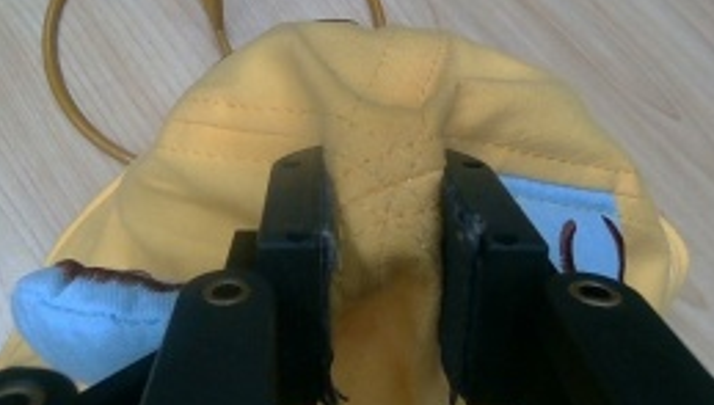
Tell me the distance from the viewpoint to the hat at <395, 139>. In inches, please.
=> About 4.3 in from the camera.
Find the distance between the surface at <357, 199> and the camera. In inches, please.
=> 3.9 in or so.
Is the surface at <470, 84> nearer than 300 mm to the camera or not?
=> yes
